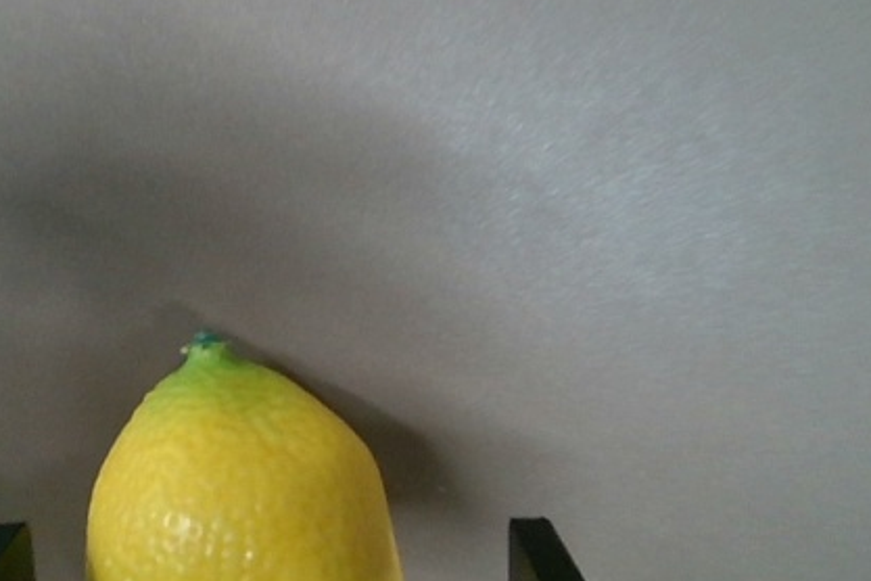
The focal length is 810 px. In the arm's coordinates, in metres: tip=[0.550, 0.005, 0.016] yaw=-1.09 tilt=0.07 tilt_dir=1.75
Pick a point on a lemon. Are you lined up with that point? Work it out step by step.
Lemon: pixel (249, 556)
Going straight down, the gripper lands at: (273, 531)
Offset right in the image ~ 0.001 m
Offset up in the image ~ 0.011 m (measured parallel to the ground, though from here the point appears below the landing spot)
Image right, in the arm's axes = (cos(yaw), sin(yaw)) = (cos(-1.09), sin(-1.09)) = (0.462, -0.887)
Image up, in the arm's axes = (-sin(yaw), cos(yaw)) = (0.887, 0.462)
Move = offset right * image right + offset up * image up = 0.001 * (0.462, -0.887) + 0.011 * (0.887, 0.462) = (0.010, 0.004) m
New position = tip + move = (0.550, 0.005) + (0.010, 0.004) = (0.560, 0.009) m
Distance to move = sqrt(0.010**2 + 0.004**2) = 0.011 m
Lined up (within 0.02 m)? 0.011 < 0.02, so yes
